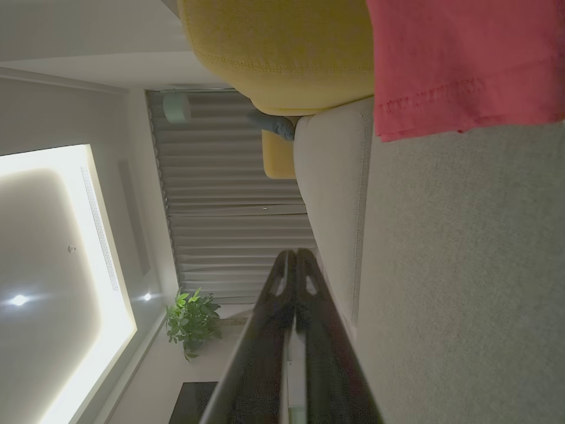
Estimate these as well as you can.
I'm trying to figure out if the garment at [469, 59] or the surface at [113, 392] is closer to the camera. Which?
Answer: The garment at [469, 59]
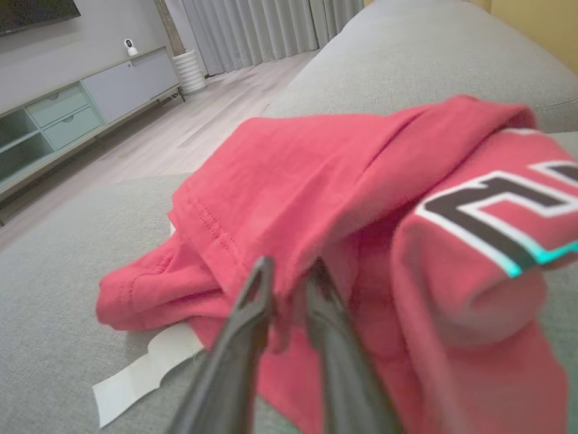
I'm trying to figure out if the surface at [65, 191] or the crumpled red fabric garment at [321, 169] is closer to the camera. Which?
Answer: The crumpled red fabric garment at [321, 169]
